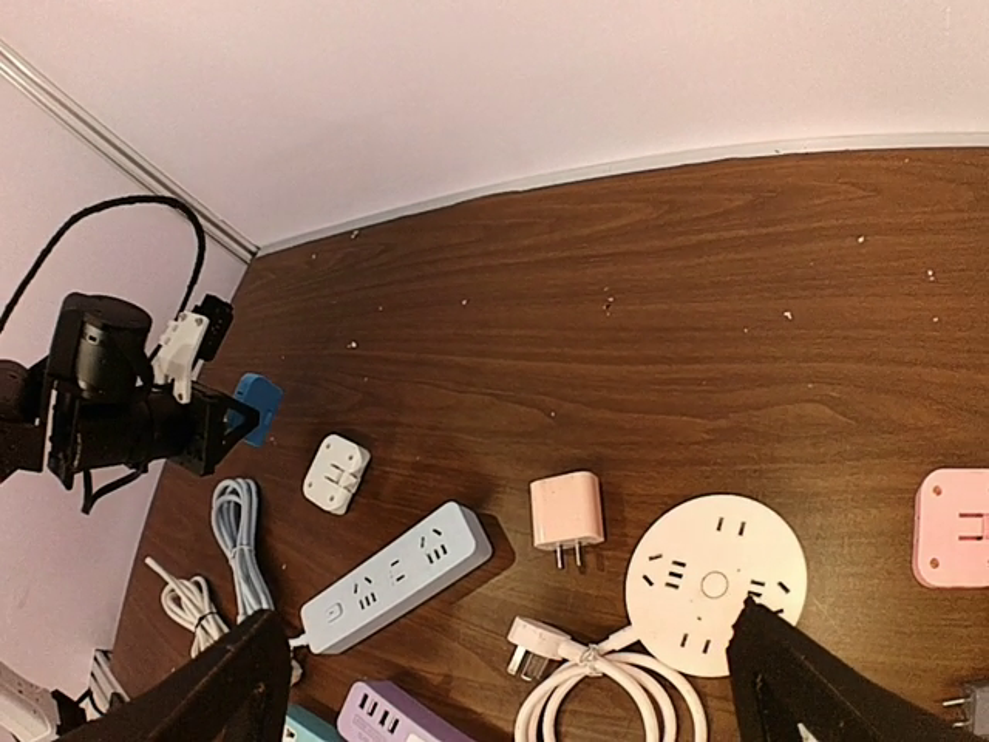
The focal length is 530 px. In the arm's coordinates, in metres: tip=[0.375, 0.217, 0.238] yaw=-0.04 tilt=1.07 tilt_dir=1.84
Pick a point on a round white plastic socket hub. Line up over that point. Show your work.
Round white plastic socket hub: at (719, 549)
Going straight down, the gripper lands at: (693, 648)
Error right in the picture ≈ 0.020 m
Error up in the picture ≈ 0.052 m
Picture right, in the arm's axes = (cos(yaw), sin(yaw)) = (cos(-0.04), sin(-0.04)) = (0.999, -0.040)
Picture up, in the arm's axes = (-sin(yaw), cos(yaw)) = (0.040, 0.999)
Move = error right × picture right + error up × picture up = 0.020 × (0.999, -0.040) + 0.052 × (0.040, 0.999) = (0.022, 0.051) m
New position = tip + move = (0.375, 0.217) + (0.022, 0.051) = (0.397, 0.268) m
Distance to move = √(0.022² + 0.051²) = 0.056 m
Lined up already (within 0.02 m)? 0.056 ≥ 0.02, so no
